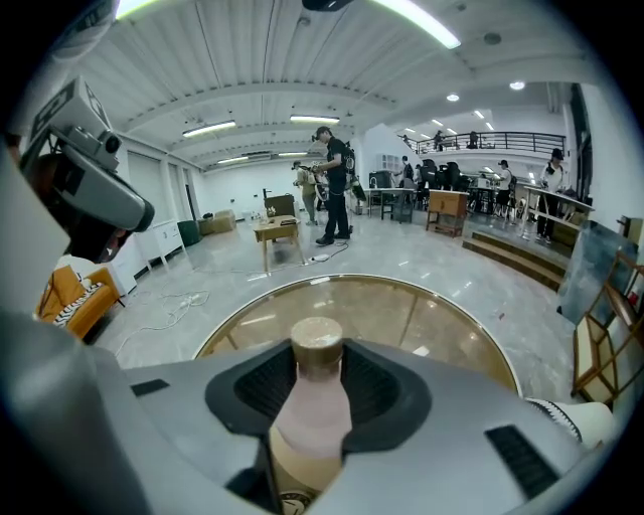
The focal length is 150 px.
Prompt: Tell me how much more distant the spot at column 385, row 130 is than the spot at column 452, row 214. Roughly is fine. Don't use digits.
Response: One hundred eighty-three centimetres.

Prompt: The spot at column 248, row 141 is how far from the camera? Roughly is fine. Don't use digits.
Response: Three hundred seventy-eight centimetres.

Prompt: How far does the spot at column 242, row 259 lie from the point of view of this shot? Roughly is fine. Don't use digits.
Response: One hundred ninety-five centimetres.

